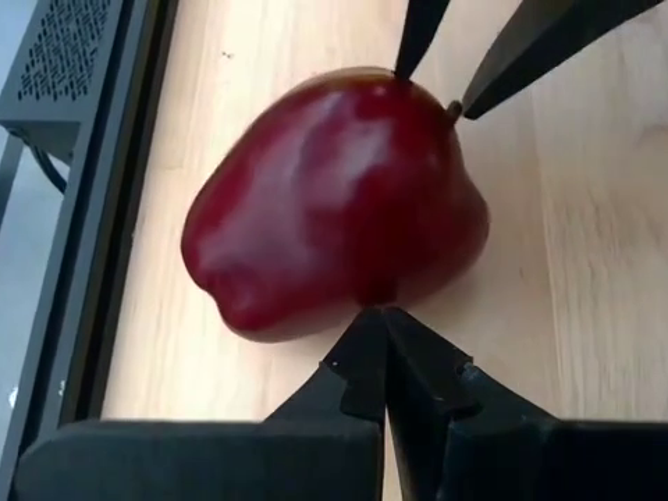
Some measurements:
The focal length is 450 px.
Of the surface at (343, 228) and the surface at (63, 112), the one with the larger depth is the surface at (63, 112).
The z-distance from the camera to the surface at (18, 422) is 0.151 m.
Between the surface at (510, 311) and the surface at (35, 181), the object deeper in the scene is the surface at (35, 181).
